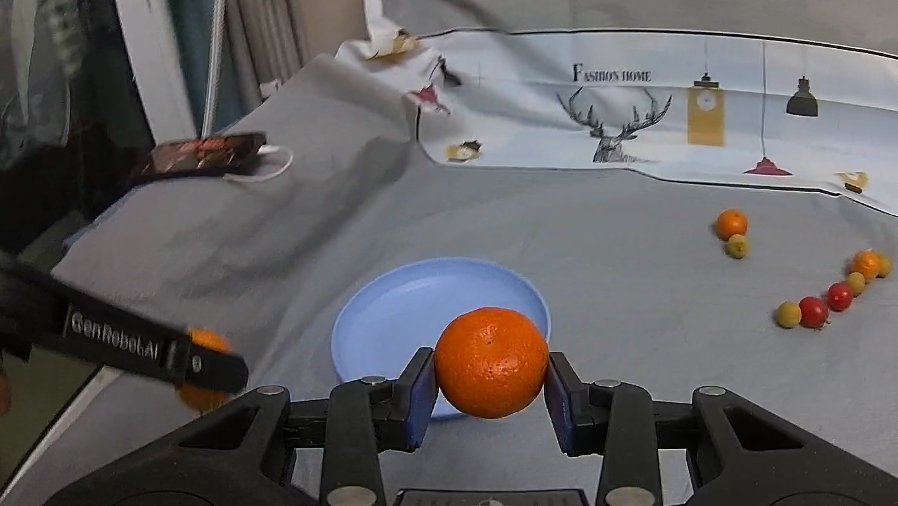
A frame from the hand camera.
Q1. Claim one: the deep orange fruit at (491, 358) sits left of the yellow-green fruit at (789, 315). Claim two: the deep orange fruit at (491, 358) sits right of the yellow-green fruit at (789, 315). Which claim is false, the second claim or the first claim?
(a) the second claim
(b) the first claim
A1. (a) the second claim

Q2. If the deep orange fruit at (491, 358) were nudged slightly leftward in the image, would it get farther sideways from the yellow-green fruit at (789, 315)?
(a) yes
(b) no
A2. (a) yes

Q3. Subtracting the camera distance of the yellow-green fruit at (789, 315) from that of the deep orange fruit at (491, 358), is the result positive or negative?
(a) positive
(b) negative
A3. (b) negative

Q4. If a sensor reports each object's distance from the lens in meters, which reading would be higher, the deep orange fruit at (491, 358) or the yellow-green fruit at (789, 315)?
(a) the deep orange fruit
(b) the yellow-green fruit
A4. (b) the yellow-green fruit

